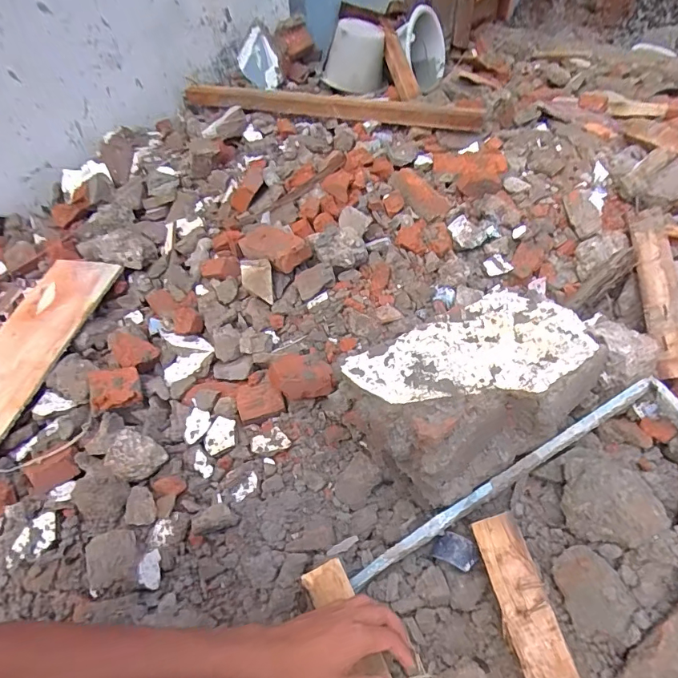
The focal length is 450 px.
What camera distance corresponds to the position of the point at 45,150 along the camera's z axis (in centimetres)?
121.7

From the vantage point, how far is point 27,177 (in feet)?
3.951

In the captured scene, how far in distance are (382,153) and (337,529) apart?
0.898m

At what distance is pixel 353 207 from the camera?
1.037 m

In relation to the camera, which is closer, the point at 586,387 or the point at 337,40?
the point at 586,387

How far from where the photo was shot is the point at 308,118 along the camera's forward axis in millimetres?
1315

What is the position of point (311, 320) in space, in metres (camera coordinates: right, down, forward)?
(-0.056, -0.034, 0.926)

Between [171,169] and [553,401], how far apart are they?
1.081 meters

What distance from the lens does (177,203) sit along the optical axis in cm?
118.3

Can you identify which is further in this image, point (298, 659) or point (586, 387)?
point (586, 387)

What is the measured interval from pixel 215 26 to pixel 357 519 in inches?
52.15

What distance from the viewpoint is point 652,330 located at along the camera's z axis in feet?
2.512

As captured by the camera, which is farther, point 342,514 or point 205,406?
point 205,406

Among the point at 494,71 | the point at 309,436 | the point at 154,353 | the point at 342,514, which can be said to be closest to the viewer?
the point at 342,514

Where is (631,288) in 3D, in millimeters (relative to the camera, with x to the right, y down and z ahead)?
(553, -92, 869)

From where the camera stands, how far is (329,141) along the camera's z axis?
49.93 inches

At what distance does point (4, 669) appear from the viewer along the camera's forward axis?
307 millimetres

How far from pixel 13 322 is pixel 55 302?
8.9 cm

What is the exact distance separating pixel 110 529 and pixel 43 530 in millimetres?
99

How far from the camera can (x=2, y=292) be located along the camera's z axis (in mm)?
1067

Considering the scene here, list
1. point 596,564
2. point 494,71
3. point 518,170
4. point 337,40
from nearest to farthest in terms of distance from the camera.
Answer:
point 596,564, point 518,170, point 337,40, point 494,71

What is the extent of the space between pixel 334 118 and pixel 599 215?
2.402 feet

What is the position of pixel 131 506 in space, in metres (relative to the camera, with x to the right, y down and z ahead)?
(-0.320, 0.259, 0.682)
